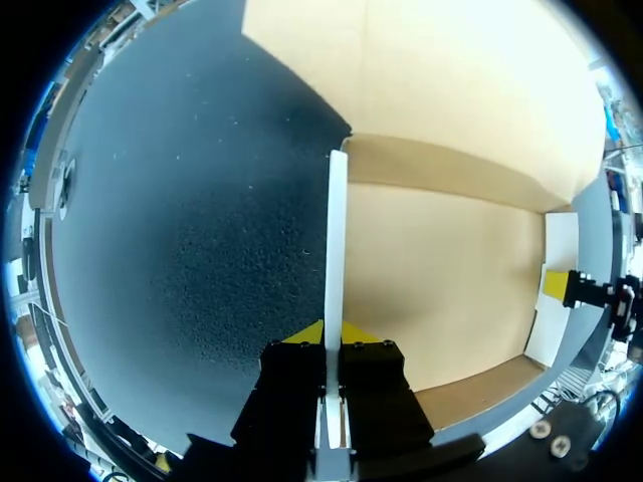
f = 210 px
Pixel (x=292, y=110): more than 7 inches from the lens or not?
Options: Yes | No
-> No
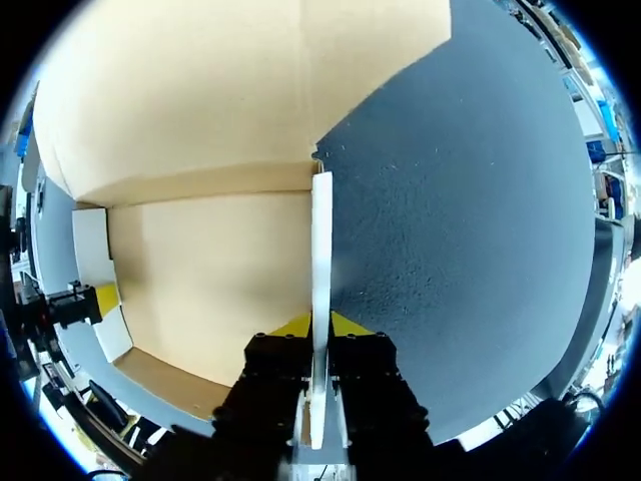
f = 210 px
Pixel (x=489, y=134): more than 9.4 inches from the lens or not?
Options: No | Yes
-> No
